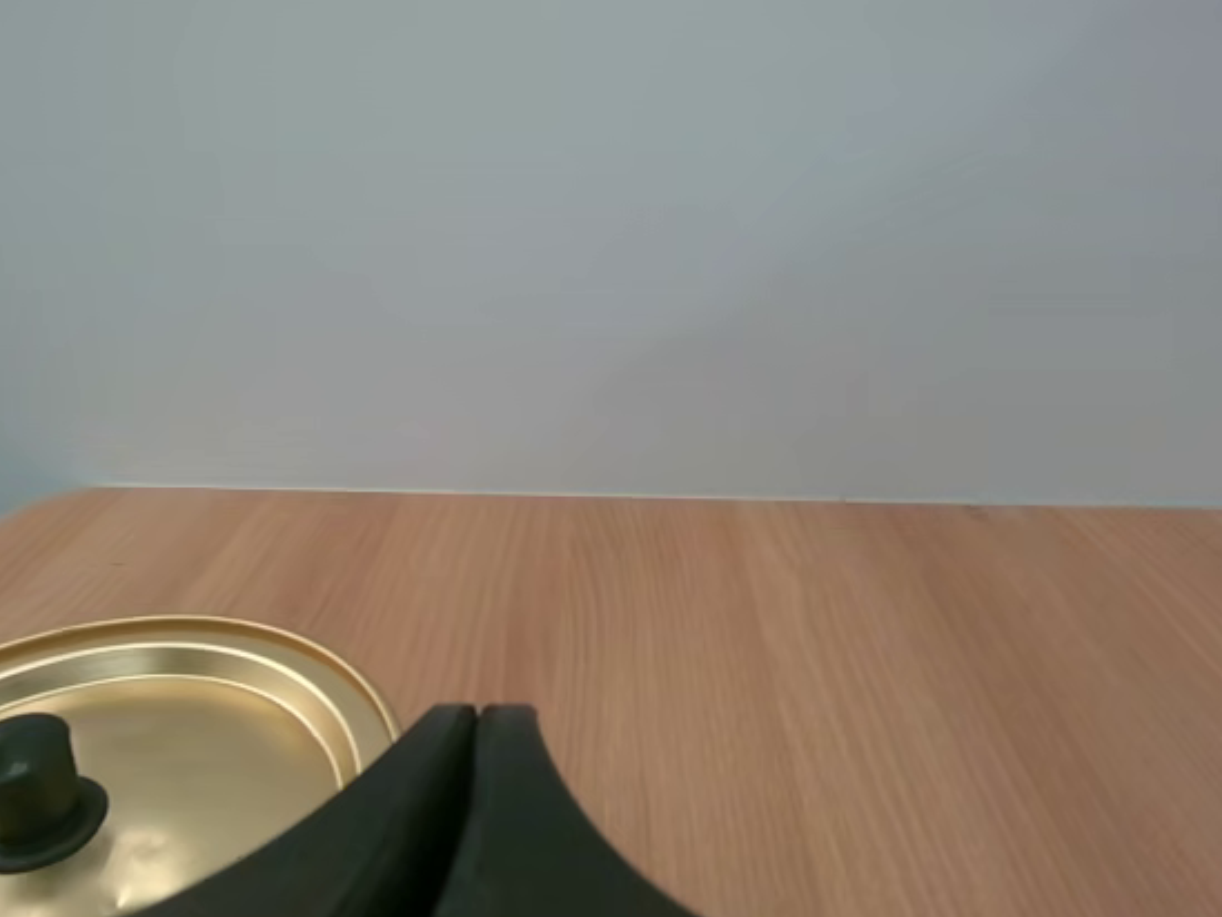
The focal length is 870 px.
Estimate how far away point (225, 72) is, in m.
0.402
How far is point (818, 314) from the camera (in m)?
0.448
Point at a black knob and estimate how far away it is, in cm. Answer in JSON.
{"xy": [18, 786], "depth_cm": 17.9}
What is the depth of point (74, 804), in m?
0.193
